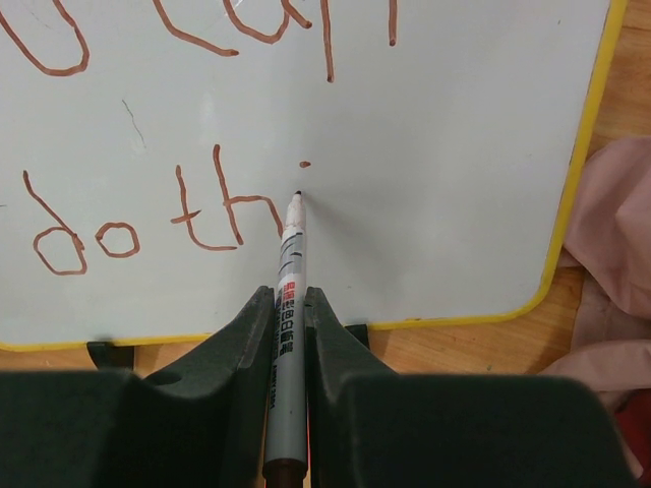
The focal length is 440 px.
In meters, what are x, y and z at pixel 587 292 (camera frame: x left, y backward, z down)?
(-0.159, -0.270, 0.029)

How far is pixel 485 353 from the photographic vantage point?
271mm

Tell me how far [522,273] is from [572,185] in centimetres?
5.2

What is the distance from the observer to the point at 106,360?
27.0 centimetres

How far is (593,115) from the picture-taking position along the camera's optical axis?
0.576 ft

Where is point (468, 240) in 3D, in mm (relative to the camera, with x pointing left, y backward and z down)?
(-70, -215, -2)

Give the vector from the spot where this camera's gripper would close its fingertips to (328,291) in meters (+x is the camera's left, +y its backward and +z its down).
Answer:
(-0.013, -0.091, 0.007)

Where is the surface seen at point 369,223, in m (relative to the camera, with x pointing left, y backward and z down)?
(-0.021, -0.212, -0.010)

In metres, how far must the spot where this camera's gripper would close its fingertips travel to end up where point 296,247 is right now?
0.02

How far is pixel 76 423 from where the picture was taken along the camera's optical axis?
3.1 centimetres

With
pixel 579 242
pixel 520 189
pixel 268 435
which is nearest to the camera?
pixel 268 435

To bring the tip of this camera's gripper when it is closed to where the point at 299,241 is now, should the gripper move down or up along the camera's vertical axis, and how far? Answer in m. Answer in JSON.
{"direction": "up", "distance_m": 0.020}

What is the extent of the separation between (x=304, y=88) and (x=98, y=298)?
17.1 cm

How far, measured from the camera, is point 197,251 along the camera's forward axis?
225mm

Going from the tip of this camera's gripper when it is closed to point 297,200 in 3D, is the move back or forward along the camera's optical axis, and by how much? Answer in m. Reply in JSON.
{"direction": "forward", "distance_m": 0.043}

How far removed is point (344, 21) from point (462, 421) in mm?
157

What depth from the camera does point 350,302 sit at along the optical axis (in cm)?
24.4

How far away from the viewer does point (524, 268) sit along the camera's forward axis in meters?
0.22

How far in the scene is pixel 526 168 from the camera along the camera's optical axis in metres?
0.19

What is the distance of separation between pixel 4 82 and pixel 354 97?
0.473 feet

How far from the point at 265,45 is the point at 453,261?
135 mm

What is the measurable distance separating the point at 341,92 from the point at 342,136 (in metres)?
0.02

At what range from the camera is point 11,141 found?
189 millimetres

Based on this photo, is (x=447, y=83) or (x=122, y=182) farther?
(x=122, y=182)

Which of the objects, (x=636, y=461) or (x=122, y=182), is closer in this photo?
(x=122, y=182)

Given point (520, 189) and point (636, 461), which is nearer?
point (520, 189)

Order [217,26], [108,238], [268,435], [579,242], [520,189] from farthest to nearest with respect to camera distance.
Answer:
[579,242] > [108,238] > [520,189] > [217,26] > [268,435]
